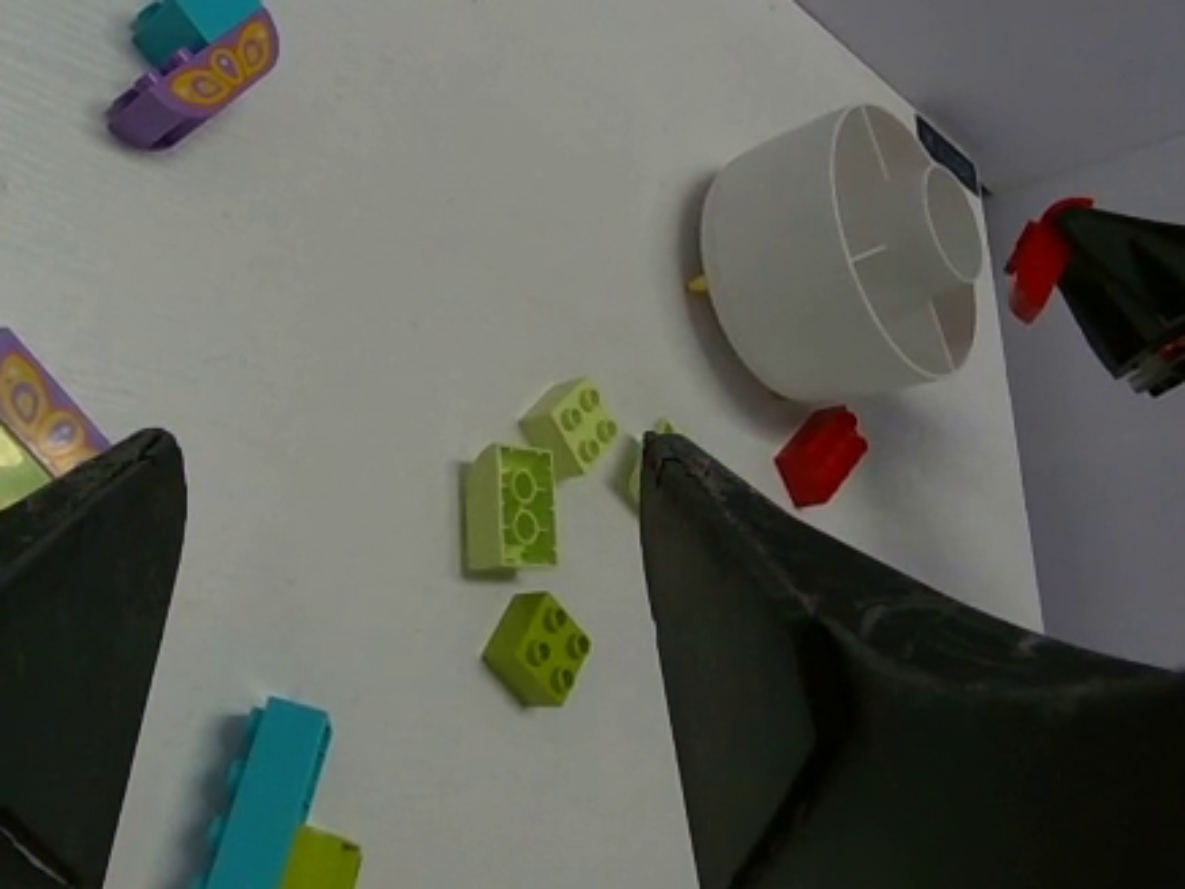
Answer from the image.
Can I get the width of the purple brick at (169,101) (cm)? Somewhere near 2.1 cm.
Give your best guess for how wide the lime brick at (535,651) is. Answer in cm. 3.8 cm, roughly.
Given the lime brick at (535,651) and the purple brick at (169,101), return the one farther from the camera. The lime brick sits farther back.
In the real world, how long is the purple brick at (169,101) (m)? 0.066 m.
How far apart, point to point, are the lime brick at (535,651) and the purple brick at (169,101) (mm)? Roughly 238 mm.
